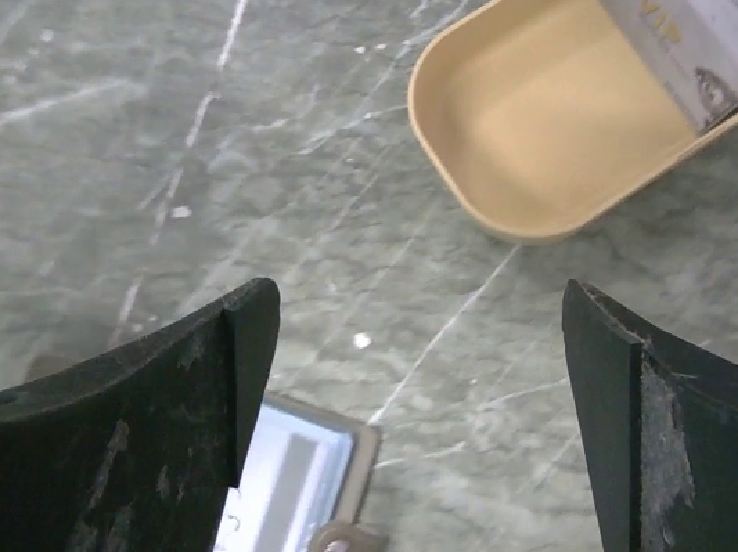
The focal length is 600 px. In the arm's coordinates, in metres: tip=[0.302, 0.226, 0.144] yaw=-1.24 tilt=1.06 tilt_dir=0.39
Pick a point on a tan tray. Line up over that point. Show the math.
Tan tray: pixel (550, 126)
Where the gripper would land: (461, 315)
Offset right in the image ≈ 0.043 m
Offset up in the image ≈ 0.089 m
Image right, in the arm's axes = (cos(yaw), sin(yaw)) = (cos(-1.24), sin(-1.24)) = (0.325, -0.946)
Image up, in the arm's axes = (-sin(yaw), cos(yaw)) = (0.946, 0.325)
Move = offset right × image right + offset up × image up = 0.043 × (0.325, -0.946) + 0.089 × (0.946, 0.325) = (0.098, -0.012) m
Goal = tip + move = (0.302, 0.226) + (0.098, -0.012) = (0.400, 0.214) m
Length of the move = √(0.098² + (-0.012)²) = 0.099 m
Lined up before the move (within 0.02 m)? 0.099 ≥ 0.02, so no
